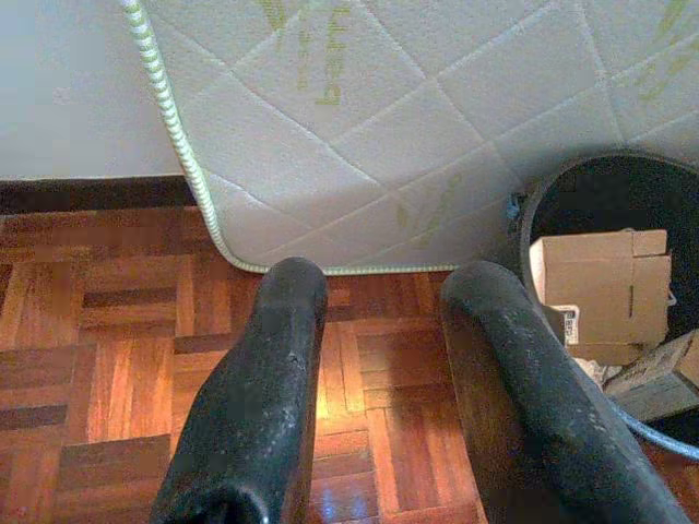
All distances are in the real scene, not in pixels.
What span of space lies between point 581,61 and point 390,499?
531mm

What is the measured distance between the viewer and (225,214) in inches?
19.38

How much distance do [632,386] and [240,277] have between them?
0.524 m

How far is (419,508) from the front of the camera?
567 millimetres

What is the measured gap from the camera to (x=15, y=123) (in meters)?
0.517

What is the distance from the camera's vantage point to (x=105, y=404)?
577 millimetres

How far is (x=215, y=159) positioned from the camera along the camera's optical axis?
1.320 feet

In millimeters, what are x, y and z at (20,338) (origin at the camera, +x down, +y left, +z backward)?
(108, 455, -602)

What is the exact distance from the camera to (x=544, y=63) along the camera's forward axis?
13.33 inches

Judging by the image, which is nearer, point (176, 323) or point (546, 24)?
point (546, 24)

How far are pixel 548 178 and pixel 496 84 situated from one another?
0.122 meters

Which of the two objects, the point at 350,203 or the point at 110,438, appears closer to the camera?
the point at 350,203

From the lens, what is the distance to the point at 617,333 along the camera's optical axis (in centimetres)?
52.5

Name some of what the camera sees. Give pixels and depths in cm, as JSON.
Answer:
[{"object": "parquet floor", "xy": [99, 317], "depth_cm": 62.5}]

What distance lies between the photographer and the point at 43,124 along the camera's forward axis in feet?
1.717

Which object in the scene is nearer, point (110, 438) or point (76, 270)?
point (110, 438)

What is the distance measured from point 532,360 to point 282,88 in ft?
1.037

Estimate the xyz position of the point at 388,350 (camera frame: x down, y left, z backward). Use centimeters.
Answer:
(13.3, -5.1, -64.8)
